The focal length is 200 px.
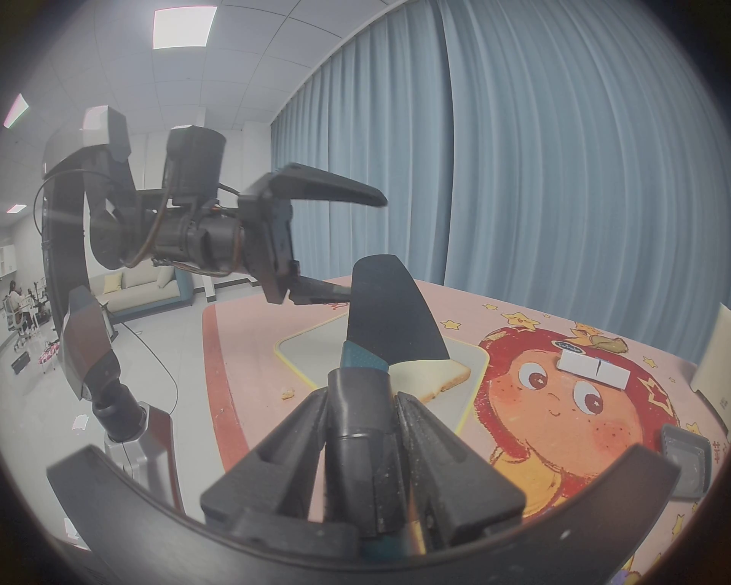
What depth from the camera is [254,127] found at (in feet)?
7.577

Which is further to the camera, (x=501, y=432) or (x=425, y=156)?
(x=425, y=156)

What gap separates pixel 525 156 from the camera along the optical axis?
1.994 ft

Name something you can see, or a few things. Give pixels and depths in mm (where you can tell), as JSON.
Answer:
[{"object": "bread", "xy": [429, 376], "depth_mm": 202}, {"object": "blade", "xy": [392, 313]}]

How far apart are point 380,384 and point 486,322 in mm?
350

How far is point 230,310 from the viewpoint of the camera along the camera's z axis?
15.55 inches

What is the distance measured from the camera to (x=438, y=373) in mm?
207

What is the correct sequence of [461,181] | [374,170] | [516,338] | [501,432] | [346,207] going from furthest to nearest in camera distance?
[346,207] → [374,170] → [461,181] → [516,338] → [501,432]

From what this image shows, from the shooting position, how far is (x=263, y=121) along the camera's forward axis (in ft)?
7.590

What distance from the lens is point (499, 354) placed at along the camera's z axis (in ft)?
0.826

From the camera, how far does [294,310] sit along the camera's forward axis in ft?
1.340

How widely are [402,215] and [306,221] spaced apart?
1.277m

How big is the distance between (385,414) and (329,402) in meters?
0.023

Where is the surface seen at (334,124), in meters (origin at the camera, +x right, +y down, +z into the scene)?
(-0.276, -1.479, 1.414)

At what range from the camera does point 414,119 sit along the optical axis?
2.986 feet

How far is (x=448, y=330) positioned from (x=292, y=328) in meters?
0.274

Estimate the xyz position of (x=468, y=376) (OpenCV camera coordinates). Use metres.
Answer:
(0.122, 0.101, 0.207)

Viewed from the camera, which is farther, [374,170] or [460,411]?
[374,170]
